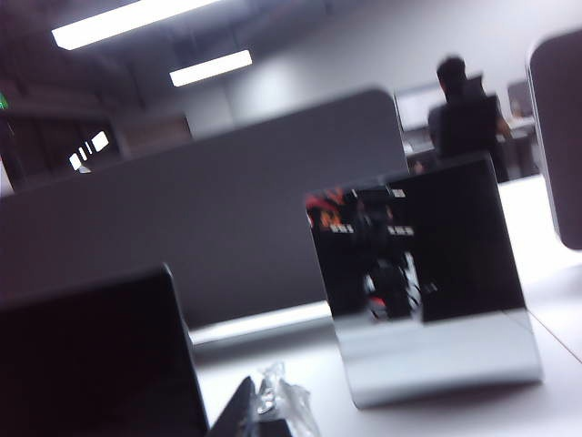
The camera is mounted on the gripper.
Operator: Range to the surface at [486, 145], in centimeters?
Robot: 328.5 cm
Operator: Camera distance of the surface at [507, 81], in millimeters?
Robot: 4730 mm
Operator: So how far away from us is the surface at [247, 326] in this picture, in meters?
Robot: 0.762 m
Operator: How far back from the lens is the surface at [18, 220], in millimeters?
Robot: 750 mm
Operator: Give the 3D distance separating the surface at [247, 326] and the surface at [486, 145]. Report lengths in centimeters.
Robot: 308.4 cm
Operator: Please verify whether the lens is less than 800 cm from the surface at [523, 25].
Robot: yes
